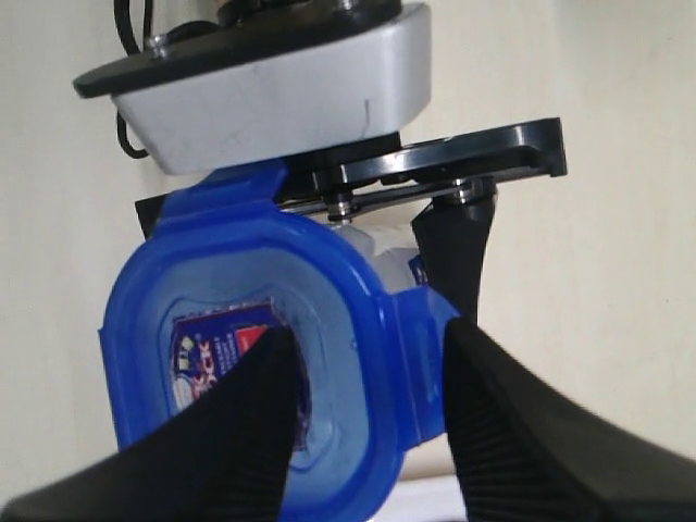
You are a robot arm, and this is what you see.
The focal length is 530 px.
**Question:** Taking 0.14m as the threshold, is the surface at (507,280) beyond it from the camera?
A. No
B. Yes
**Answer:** B

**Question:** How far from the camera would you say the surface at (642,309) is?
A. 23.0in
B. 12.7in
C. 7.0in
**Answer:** B

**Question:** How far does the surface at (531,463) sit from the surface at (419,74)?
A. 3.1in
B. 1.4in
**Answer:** A

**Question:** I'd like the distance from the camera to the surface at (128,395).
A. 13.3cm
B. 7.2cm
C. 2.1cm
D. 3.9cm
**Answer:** A

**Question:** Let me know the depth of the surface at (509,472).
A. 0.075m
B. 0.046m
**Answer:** A

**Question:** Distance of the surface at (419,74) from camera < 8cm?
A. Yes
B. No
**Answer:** B

